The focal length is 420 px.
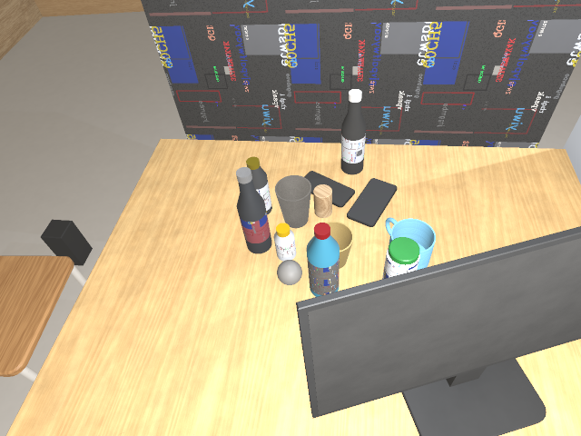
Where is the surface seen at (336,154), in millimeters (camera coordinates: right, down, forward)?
(128, -177, 1178)

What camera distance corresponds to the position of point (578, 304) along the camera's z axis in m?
0.56

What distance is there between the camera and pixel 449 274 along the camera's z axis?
0.41 meters

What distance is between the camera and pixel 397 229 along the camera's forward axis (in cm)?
91.9

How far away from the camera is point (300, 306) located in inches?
15.09

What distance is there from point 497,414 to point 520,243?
0.44m

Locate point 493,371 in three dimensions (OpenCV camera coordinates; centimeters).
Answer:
(36.4, 27.4, 75.3)

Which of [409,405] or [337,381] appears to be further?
[409,405]

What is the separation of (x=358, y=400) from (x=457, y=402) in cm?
21.4

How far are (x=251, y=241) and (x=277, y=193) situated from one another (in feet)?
0.39

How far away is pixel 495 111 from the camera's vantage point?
1.27 m

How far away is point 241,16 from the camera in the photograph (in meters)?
1.15

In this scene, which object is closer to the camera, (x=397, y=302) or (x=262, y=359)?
(x=397, y=302)

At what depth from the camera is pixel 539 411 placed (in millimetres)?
704

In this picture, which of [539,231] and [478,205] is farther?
[478,205]

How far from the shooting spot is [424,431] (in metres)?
0.70

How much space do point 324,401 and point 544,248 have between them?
0.35 m
